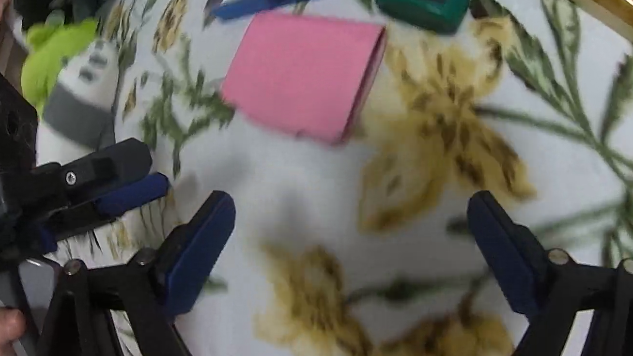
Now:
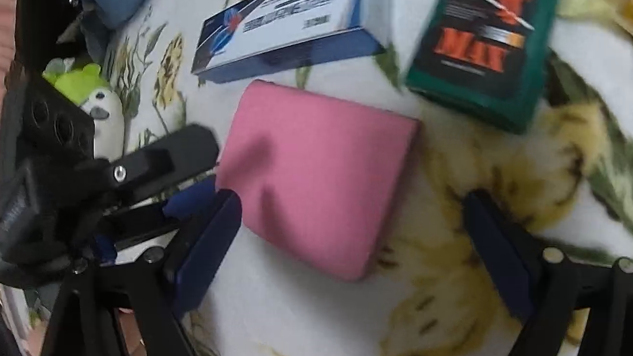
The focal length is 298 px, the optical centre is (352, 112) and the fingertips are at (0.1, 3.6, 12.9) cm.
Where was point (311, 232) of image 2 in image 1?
[300, 110]
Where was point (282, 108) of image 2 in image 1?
[282, 29]
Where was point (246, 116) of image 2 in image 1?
[253, 36]
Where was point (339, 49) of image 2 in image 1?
out of view
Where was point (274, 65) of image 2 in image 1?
[279, 0]
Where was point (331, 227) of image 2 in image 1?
[317, 102]
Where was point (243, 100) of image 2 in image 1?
[250, 27]
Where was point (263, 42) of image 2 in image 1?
out of view
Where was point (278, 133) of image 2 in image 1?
[278, 45]
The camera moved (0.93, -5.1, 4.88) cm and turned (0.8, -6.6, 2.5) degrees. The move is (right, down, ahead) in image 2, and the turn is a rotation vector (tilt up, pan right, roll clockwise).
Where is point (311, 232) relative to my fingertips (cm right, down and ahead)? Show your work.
In image 1: (300, 110)
Lens distortion: too large to triangulate
Depth ≈ 12.1 cm
Right of the camera ≈ -1.8 cm
Down from the camera ≈ 5.2 cm
From the fingertips = (right, down, depth) - fingertips = (-1.8, 5.2, 12.1) - (0.1, 3.6, 12.9) = (-1.9, 1.6, -0.8) cm
Is that point where the fingertips would close? maybe
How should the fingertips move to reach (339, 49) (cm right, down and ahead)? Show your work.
In image 1: out of view, so can't triangulate
Depth ≈ 13.4 cm
Right of the camera = (x - centre x) × depth / focal length = (339 - 352) × 13.4 / 298 = -0.6 cm
Down from the camera = (y - centre y) × depth / focal length = (49 - 112) × 13.4 / 298 = -2.8 cm
From the fingertips = (right, down, depth) - fingertips = (-0.6, -2.8, 13.4) - (0.1, 3.6, 12.9) = (-0.7, -6.4, 0.5) cm
Is that point where the fingertips would close? no
